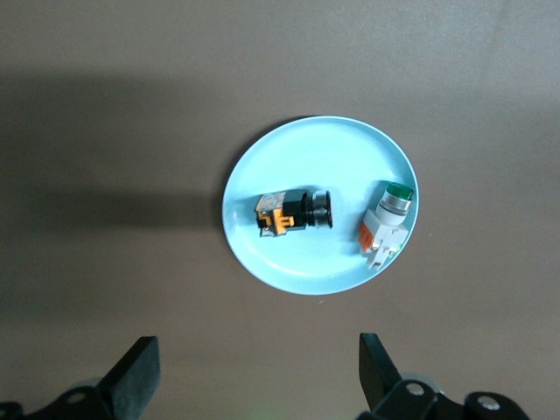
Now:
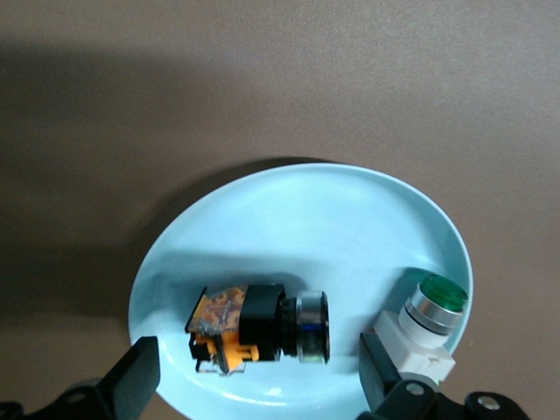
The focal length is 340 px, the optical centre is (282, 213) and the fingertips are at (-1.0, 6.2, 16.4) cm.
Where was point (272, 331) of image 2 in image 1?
[300, 209]
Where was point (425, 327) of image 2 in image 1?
[390, 211]
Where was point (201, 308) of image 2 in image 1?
[261, 202]
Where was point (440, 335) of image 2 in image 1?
[399, 215]
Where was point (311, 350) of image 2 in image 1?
[322, 221]
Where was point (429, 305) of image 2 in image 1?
[392, 198]
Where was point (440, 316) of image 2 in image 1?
[398, 203]
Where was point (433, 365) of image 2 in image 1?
[394, 233]
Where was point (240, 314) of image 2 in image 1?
[282, 201]
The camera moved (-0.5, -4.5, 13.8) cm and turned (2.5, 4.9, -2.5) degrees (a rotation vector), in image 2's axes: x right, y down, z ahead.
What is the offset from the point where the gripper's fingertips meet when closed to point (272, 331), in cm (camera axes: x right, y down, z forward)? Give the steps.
Same point in image 1: (300, 209)
Lens distortion: small
Without the rotation = (300, 209) rotated by (-2.5, -4.9, 2.5) degrees = (271, 224)
Disparity in y = 224 - 331 = -107 px
Pixels from centre = 224 - 213 = 11 px
Depth = (focal length * move down - pixels from centre * move ahead) / disparity = (340 * (-4.5) - 11 * 13.8) / (-107) = (-1530 - 151.8) / (-107) = -1681.8 / (-107) = 15.7 cm
Right of the camera = (x - centre x) * depth / focal length = (272 - 282) * 15.7 / 340 = -0.5 cm
Down from the camera = (y - centre y) * depth / focal length = (331 - 213) * 15.7 / 340 = 5.4 cm
From the fingertips = (right, down, depth) - fingertips = (-0.5, 5.4, 15.7) - (-1.0, 6.2, 16.4) = (0.5, -0.8, -0.7) cm
Would the fingertips close on that exact spot? yes
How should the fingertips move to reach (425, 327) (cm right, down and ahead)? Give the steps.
Same point in image 1: (390, 211)
Lens distortion: small
Without the rotation = (390, 211) rotated by (-2.5, -4.9, 2.5) degrees = (359, 230)
Disparity in y = 230 - 327 = -97 px
Pixels from centre = 230 - 213 = 17 px
Depth = (focal length * move down - pixels from centre * move ahead) / disparity = (340 * (-4.5) - 17 * 13.8) / (-97) = (-1530 - 234.6) / (-97) = -1764.6 / (-97) = 18.2 cm
Right of the camera = (x - centre x) * depth / focal length = (425 - 282) * 18.2 / 340 = 7.7 cm
Down from the camera = (y - centre y) * depth / focal length = (327 - 213) * 18.2 / 340 = 6.1 cm
From the fingertips = (right, down, depth) - fingertips = (7.7, 6.1, 18.2) - (-1.0, 6.2, 16.4) = (8.7, -0.1, 1.8) cm
Would the fingertips close on that exact spot? no
